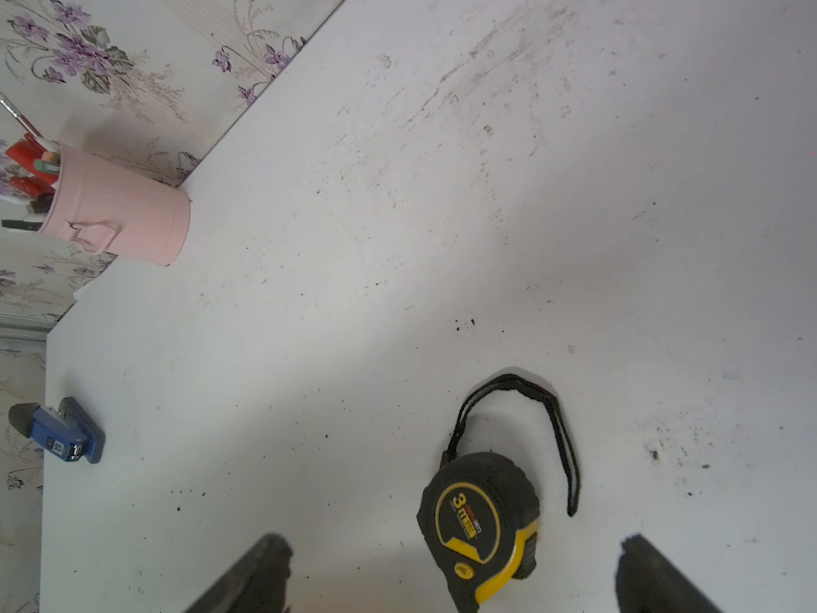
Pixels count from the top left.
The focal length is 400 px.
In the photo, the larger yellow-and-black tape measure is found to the right of the gripper.
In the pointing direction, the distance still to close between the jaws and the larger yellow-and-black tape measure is 0.08 metres.
